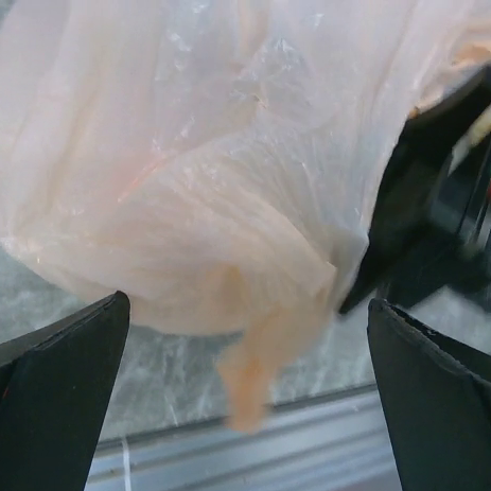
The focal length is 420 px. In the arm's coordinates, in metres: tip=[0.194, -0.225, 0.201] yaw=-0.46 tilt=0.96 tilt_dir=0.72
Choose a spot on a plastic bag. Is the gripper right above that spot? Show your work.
Plastic bag: at (162, 114)
Going straight down, the gripper lands at: (150, 277)
Error right in the picture: about 0.012 m
Error up in the picture: about 0.116 m
Picture right, in the arm's axes = (cos(yaw), sin(yaw)) = (cos(-0.46), sin(-0.46)) = (0.896, -0.444)
Picture up, in the arm's axes = (-sin(yaw), cos(yaw)) = (0.444, 0.896)
Move = error right * picture right + error up * picture up = 0.012 * (0.896, -0.444) + 0.116 * (0.444, 0.896) = (0.062, 0.099) m
Goal = tip + move = (0.194, -0.225) + (0.062, 0.099) = (0.256, -0.126) m
Length of the move = sqrt(0.062^2 + 0.099^2) = 0.117 m
Lined up (within 0.02 m)? 0.117 >= 0.02, so no
